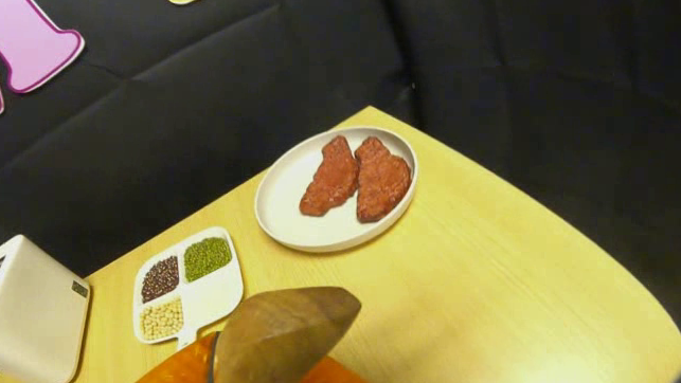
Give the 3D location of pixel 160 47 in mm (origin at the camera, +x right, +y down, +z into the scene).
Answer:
(-294, -289, 471)

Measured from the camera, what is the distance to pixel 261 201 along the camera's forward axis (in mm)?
439

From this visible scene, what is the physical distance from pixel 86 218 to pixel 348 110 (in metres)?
0.628

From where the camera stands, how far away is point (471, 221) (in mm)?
335

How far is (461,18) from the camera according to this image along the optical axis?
599 mm

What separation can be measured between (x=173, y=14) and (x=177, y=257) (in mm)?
465

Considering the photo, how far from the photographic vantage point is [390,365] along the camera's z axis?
247mm

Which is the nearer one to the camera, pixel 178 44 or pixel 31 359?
pixel 31 359

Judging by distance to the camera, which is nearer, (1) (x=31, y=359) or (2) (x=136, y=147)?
(1) (x=31, y=359)

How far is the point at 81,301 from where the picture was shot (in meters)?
0.380

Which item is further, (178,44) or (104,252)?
(104,252)

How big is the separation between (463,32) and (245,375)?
2.497ft

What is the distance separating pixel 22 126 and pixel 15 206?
195mm

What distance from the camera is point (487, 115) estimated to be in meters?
0.740

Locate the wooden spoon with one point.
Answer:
(270, 351)

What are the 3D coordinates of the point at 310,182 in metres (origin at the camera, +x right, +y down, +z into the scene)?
(-0.041, -0.014, 0.469)

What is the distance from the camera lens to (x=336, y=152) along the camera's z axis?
0.477 meters

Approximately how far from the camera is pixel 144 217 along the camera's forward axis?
0.599m
